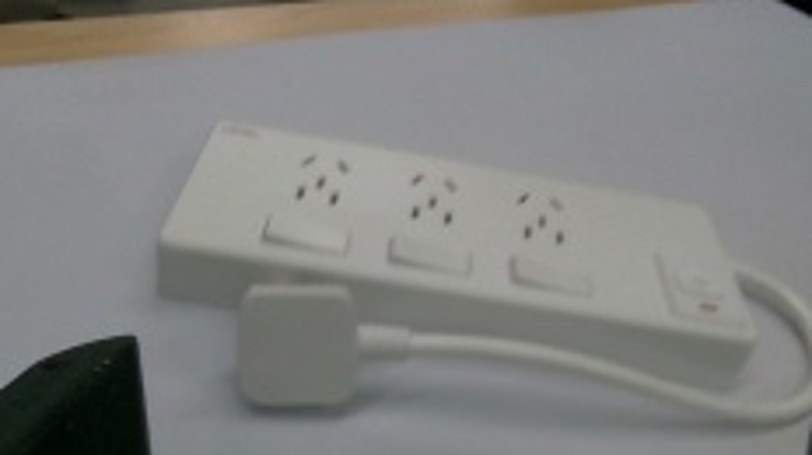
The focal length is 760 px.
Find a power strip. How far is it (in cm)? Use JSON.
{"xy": [467, 250], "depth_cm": 27.7}
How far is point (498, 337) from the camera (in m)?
0.270
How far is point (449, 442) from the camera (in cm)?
24.0
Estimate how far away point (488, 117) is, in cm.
41.3
